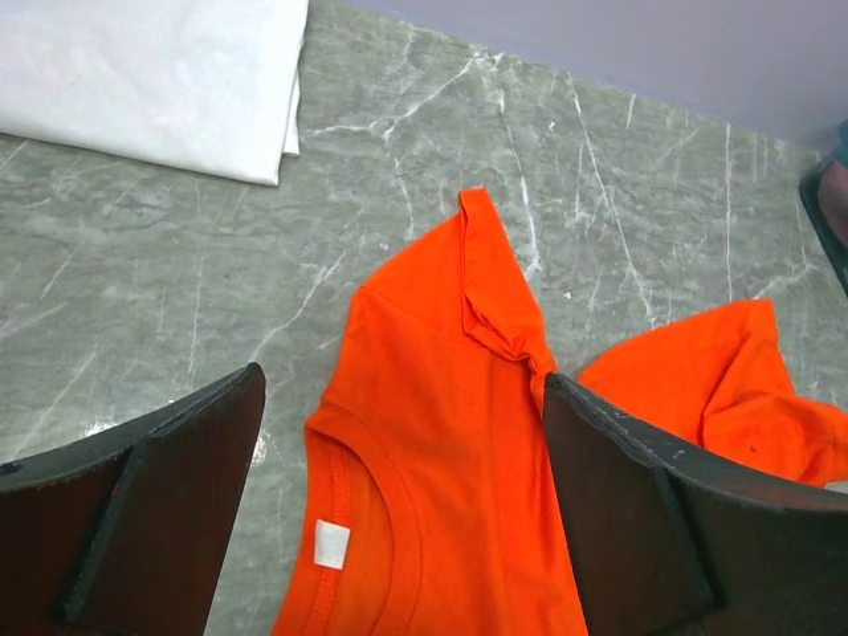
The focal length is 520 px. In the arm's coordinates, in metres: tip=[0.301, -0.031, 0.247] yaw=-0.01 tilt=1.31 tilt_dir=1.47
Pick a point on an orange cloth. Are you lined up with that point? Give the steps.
Orange cloth: at (428, 451)
Spot straight below the gripper: (300, 478)
Error right in the picture ≈ 0.089 m
Error up in the picture ≈ 0.024 m
Picture right, in the arm's axes = (cos(yaw), sin(yaw)) = (cos(-0.01), sin(-0.01)) = (1.000, -0.010)
Picture up, in the arm's axes = (-sin(yaw), cos(yaw)) = (0.010, 1.000)
Move = error right × picture right + error up × picture up = 0.089 × (1.000, -0.010) + 0.024 × (0.010, 1.000) = (0.089, 0.023) m
New position = tip + move = (0.301, -0.031) + (0.089, 0.023) = (0.390, -0.008) m
Distance to move = √(0.089² + 0.023²) = 0.092 m
Lined up (within 0.02 m)? 0.092 ≥ 0.02, so no
